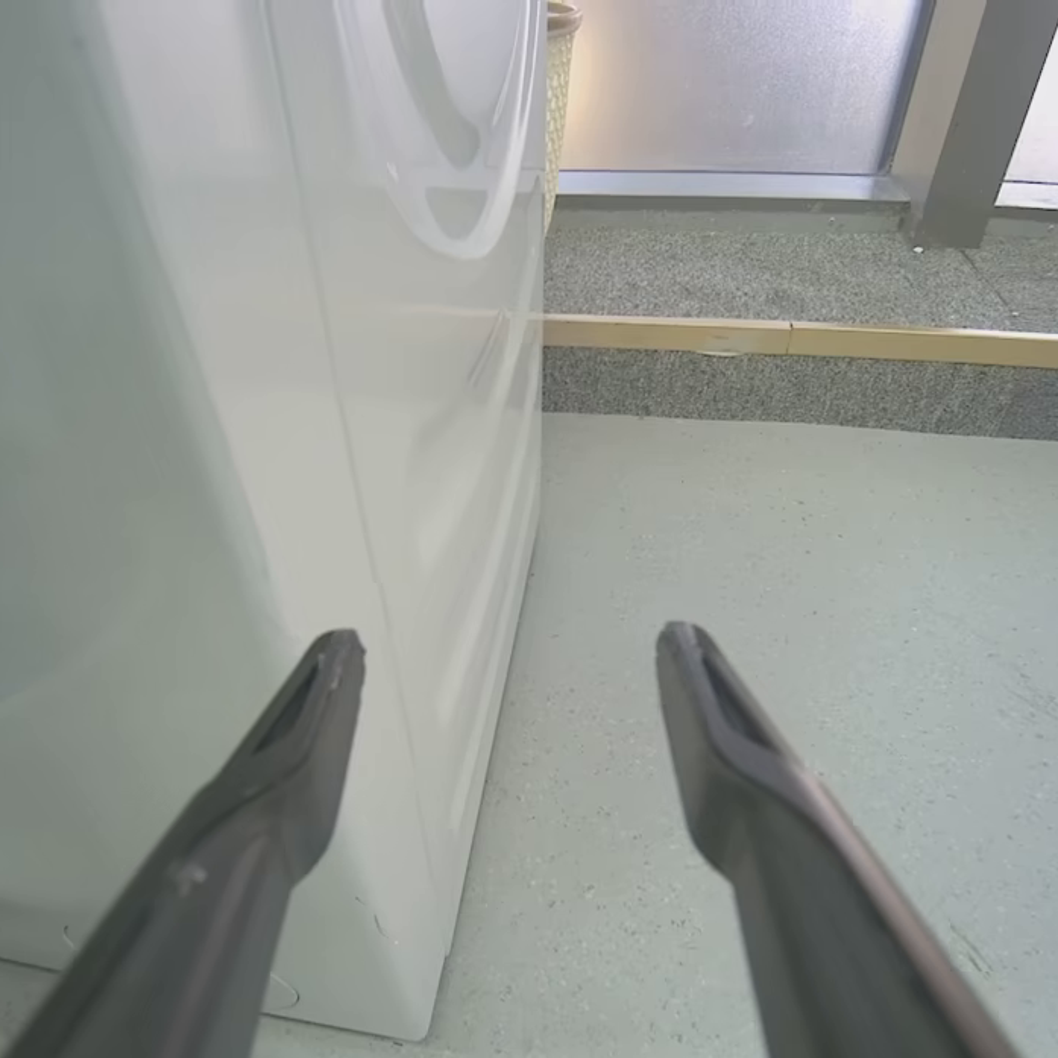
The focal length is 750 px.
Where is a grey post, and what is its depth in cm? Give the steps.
Pixel: (969, 70)
Opposite edges: (910, 100), (1021, 130)
Size in pixels = √((1021 - 910)² + (130 - 100)²) = 115 px
Physical size ≈ 12.9 cm
Depth = focal length · physical size / size in pixels = 750 · 12.9 / 115 = 84.1 cm
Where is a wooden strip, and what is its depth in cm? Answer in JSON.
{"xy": [610, 331], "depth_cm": 77.4}
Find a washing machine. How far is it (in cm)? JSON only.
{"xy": [44, 283], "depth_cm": 10.6}
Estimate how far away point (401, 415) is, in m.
0.23
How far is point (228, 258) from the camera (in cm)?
12.2
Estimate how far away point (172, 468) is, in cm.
12.6
